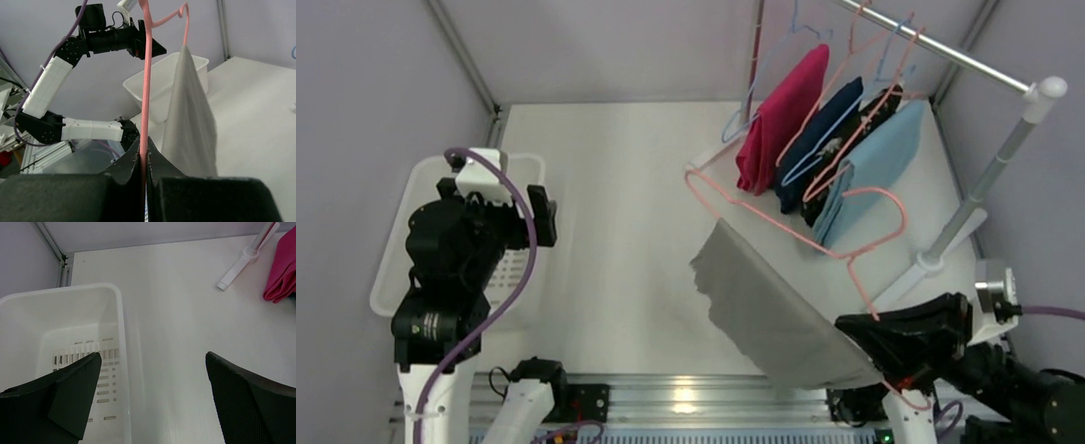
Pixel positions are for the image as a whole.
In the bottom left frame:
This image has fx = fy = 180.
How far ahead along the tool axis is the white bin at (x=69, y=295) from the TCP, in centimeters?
About 23.8 cm.
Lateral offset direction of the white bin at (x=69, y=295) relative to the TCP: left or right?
Left, that's it.
